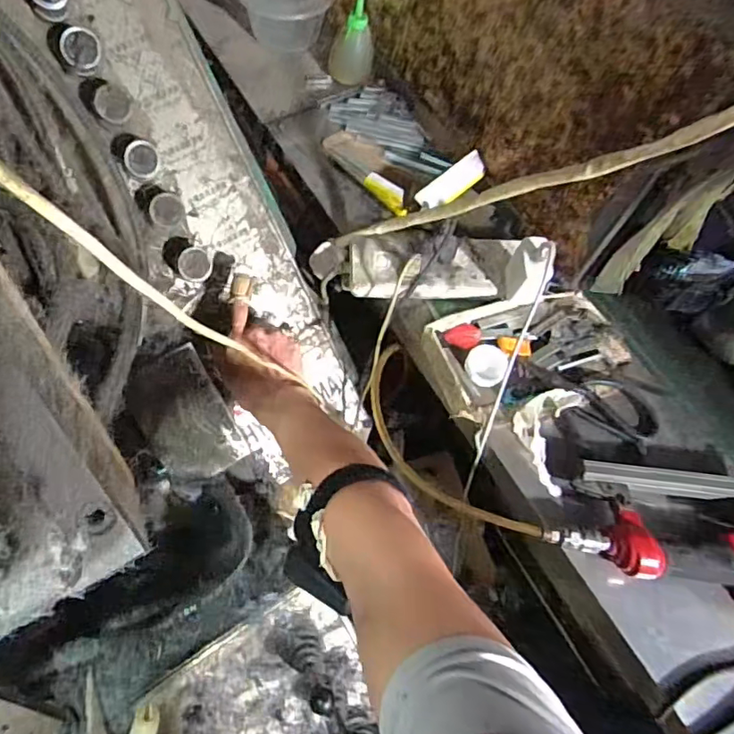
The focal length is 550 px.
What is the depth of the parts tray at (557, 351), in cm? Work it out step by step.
Edges: (431, 386), (609, 322)
Real span: about 21.6 cm
Span in pixels = sqrt((609 - 431)^2 + (386 - 322)^2) = 189 px
Distance from the camera = focal length * real span / span in pixels = 550 * 21.6 / 189 = 62.9 cm
